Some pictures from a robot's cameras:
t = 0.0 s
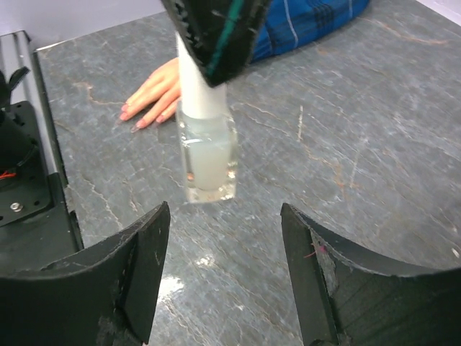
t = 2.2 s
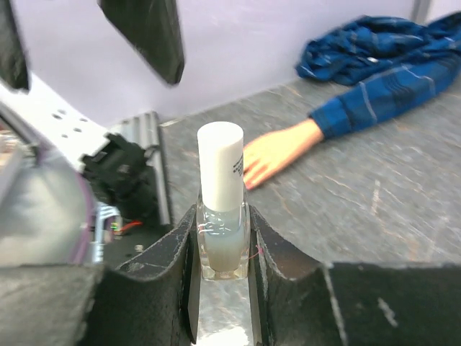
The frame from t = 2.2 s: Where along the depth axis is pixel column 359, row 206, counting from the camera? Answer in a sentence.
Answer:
Pixel column 359, row 206 sits about 0.419 m away.
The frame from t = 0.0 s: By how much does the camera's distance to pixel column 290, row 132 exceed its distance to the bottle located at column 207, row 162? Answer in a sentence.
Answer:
It's 0.281 m deeper.
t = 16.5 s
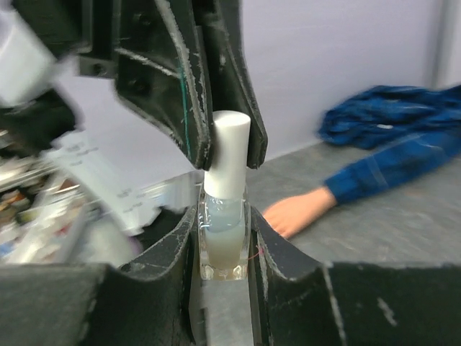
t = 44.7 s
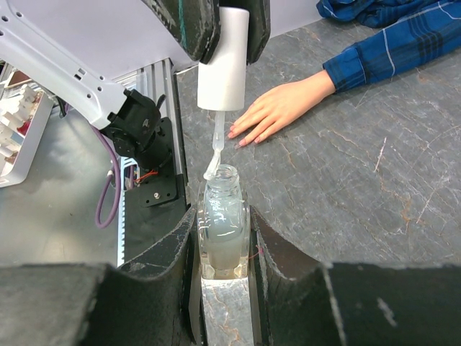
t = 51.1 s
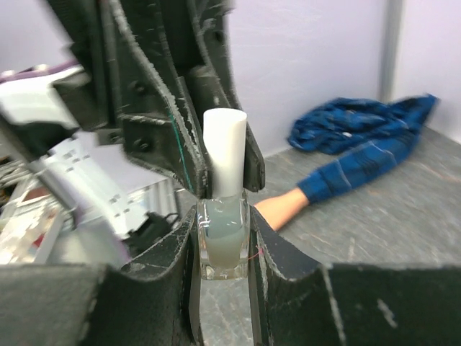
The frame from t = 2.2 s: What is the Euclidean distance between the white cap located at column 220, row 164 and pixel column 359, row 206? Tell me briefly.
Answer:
About 0.383 m apart.
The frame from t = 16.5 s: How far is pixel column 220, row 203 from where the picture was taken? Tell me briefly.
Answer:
Looks like 0.108 m.
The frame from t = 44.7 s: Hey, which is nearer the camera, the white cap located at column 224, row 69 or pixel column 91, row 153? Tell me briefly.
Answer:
The white cap located at column 224, row 69.
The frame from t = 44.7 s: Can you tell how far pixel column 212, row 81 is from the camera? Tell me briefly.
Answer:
Maybe 0.090 m.
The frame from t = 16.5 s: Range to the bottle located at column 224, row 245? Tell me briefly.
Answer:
0.111 m, roughly.
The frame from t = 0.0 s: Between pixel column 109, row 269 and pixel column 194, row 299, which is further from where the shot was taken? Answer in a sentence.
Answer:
Pixel column 194, row 299, it's more distant.
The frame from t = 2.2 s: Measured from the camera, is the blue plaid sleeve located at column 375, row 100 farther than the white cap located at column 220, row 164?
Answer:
yes
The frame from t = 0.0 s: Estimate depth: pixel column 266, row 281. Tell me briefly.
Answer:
Estimated at 0.285 m.
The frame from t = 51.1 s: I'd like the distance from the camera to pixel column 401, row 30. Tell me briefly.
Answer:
Maybe 0.757 m.
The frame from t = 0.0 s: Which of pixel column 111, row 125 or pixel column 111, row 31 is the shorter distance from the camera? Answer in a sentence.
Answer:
Pixel column 111, row 125 is nearer the lens.
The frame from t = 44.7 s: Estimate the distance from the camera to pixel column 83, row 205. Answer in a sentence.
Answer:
It's 0.539 m away.
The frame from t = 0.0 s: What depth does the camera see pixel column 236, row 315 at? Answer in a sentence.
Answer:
The depth is 0.269 m.
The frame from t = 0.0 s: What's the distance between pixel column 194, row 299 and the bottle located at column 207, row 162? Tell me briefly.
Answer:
Best guess: 0.217 m.
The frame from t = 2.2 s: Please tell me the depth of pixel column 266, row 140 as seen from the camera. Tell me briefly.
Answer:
Roughly 0.507 m.
